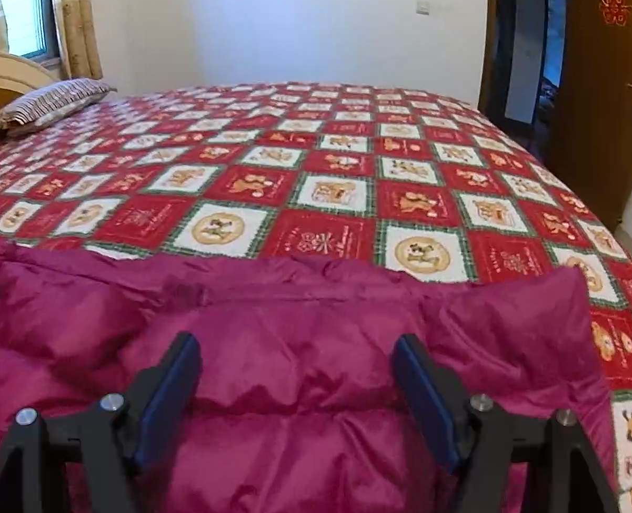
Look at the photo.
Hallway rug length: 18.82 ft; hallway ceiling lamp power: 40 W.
**Question:** Under 6 feet from the camera, pixel (520, 82)? Write 1 for yes and 0 for no.
**Answer:** 0

**Question:** is the striped pillow at (45, 105) behind the spot at (526, 134) depth-wise
Write 1 for yes and 0 for no.
**Answer:** 0

**Question:** depth check: pixel (469, 61) vs pixel (550, 150), which is farther
**Answer:** pixel (550, 150)

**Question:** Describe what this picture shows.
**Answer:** Two black-and-blue grippers are positioned over a shiny magenta padded fabric item lying on a bed with a red and white checkered bedspread, with a striped pillow, a window and a doorway in the background.

**Question:** Tell me which of pixel (76, 202) and pixel (100, 49) sits nearer to the lens.
**Answer:** pixel (76, 202)

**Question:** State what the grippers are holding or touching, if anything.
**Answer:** The grippers appear to be at the magenta padded fabric, but it is not clear that they are gripping it.

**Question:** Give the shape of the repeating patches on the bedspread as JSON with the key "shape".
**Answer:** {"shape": "square"}

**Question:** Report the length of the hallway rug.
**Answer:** 18.82 ft

